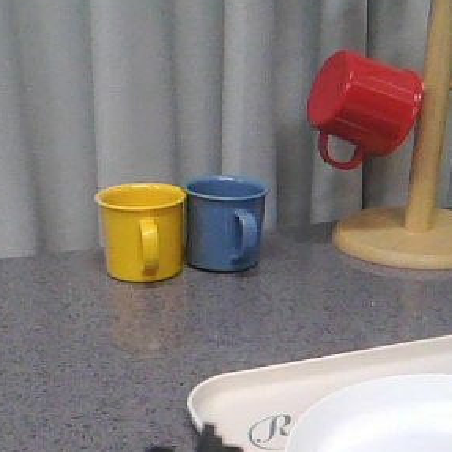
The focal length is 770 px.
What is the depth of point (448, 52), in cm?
64.7
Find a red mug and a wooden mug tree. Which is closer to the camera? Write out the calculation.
Red mug: pixel (363, 100), depth ≈ 62.0 cm
Wooden mug tree: pixel (422, 235), depth ≈ 70.9 cm
Compare the depths: 62.0 < 70.9
Answer: red mug
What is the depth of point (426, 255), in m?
0.663
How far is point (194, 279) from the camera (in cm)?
65.0
